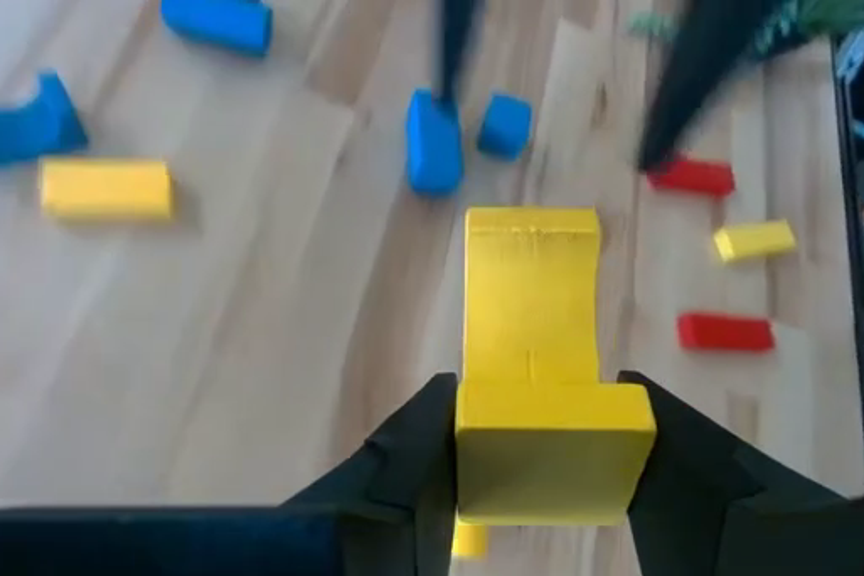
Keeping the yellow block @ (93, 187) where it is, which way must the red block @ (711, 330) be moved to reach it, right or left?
Left.
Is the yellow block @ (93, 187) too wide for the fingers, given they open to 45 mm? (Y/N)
N.
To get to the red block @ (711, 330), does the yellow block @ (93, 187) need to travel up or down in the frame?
Down.
